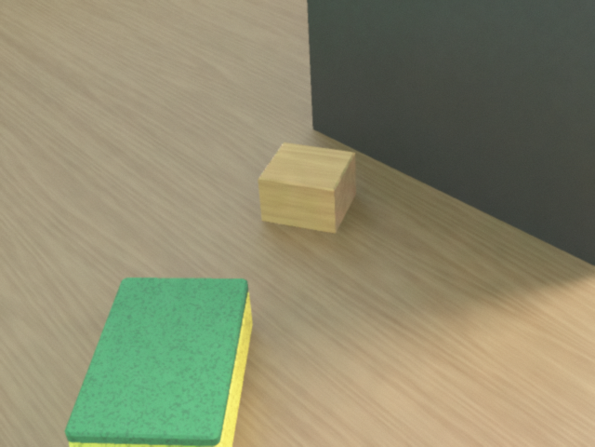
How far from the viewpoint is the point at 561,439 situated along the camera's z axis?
12.67 inches

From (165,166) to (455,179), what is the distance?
0.588 ft

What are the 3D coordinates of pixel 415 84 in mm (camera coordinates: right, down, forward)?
(65, -77, 443)

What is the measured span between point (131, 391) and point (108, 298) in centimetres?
9.8

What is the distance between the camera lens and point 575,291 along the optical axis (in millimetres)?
391

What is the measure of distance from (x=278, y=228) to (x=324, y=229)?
1.04 inches

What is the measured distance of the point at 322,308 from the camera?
15.38 inches

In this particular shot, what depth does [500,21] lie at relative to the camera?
38.3 cm

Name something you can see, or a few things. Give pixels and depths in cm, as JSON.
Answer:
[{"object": "sponge", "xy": [166, 366], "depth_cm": 32.6}]

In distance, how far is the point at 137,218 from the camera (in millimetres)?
459

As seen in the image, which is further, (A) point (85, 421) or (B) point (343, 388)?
(B) point (343, 388)

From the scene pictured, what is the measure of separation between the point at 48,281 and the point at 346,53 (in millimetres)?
212

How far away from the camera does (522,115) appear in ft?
1.30

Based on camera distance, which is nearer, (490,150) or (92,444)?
(92,444)

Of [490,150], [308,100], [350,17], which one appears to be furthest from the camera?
[308,100]

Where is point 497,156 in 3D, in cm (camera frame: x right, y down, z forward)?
(10.5, -3.5, 42.1)

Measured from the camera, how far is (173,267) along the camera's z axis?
422 mm

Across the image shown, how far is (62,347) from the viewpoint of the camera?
0.38m
